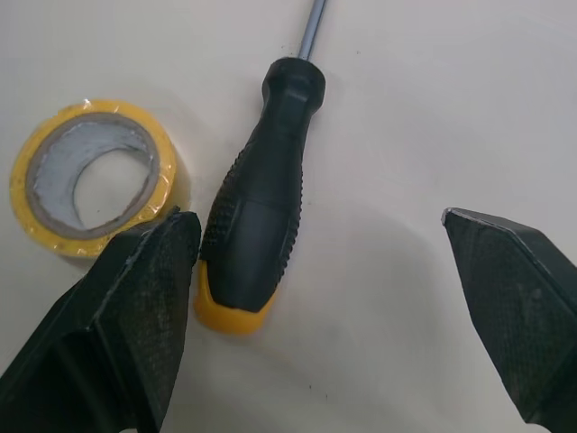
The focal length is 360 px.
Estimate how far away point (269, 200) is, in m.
0.104
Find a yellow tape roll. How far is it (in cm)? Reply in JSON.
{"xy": [89, 175], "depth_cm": 12.4}
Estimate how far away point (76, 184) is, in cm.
12.3
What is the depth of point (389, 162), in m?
0.131
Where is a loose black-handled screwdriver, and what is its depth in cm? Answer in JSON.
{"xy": [257, 207], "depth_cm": 10.3}
